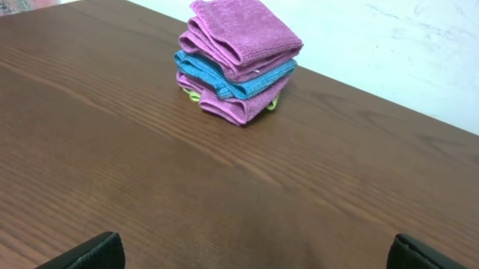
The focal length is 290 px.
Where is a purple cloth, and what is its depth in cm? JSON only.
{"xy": [238, 35], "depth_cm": 35.0}
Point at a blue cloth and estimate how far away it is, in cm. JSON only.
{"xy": [195, 65], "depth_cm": 36.4}
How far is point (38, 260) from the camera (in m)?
0.21
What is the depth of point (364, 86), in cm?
61.3
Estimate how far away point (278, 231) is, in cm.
28.5
